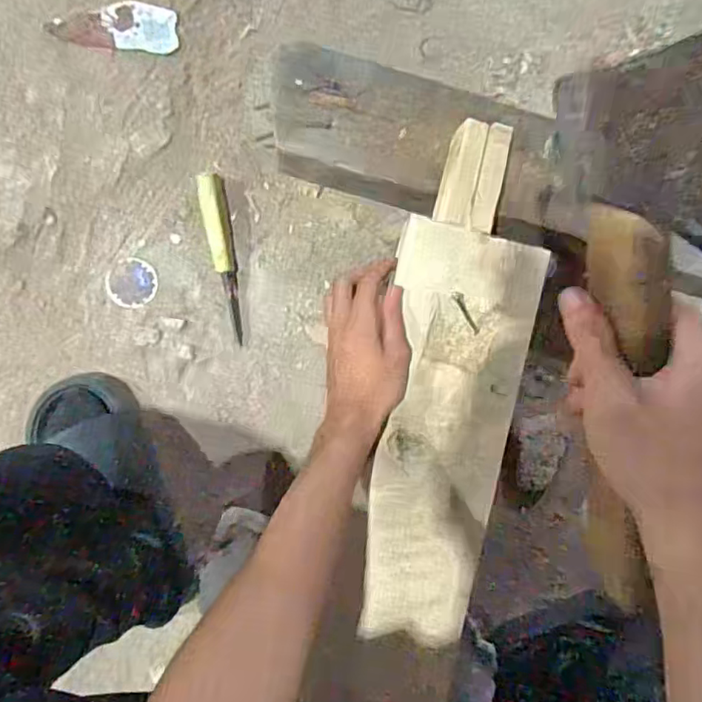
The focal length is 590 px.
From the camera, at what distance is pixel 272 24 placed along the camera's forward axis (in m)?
0.67

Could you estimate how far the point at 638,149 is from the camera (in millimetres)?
233

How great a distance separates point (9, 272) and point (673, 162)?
2.108ft

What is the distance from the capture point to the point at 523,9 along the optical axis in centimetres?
70.1

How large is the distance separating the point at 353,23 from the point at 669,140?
0.56 meters

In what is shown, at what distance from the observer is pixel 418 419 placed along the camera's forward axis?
540 millimetres

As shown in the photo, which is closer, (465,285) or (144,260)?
(465,285)

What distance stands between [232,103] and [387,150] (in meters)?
0.19

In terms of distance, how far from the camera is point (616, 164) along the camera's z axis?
24.8 cm

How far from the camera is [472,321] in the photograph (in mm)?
548

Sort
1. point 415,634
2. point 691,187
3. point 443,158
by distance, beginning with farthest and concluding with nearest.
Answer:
1. point 443,158
2. point 415,634
3. point 691,187

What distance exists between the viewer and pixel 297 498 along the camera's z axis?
1.401ft

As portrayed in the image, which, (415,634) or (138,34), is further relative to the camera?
(138,34)

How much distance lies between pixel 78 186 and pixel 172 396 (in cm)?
25.0

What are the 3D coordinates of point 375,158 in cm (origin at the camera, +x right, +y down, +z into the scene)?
(2.5, -19.8, 60.5)

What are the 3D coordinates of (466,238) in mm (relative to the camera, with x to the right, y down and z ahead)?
(107, -104, 545)

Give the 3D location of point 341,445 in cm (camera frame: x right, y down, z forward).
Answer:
(-0.7, 7.5, 46.6)

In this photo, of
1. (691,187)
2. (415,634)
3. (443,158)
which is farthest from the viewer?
(443,158)

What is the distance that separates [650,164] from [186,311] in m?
0.52

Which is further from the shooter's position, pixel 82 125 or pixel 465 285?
pixel 82 125

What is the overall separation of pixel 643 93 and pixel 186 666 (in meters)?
0.35

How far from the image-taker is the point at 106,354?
2.105ft

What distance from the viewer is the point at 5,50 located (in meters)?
0.63
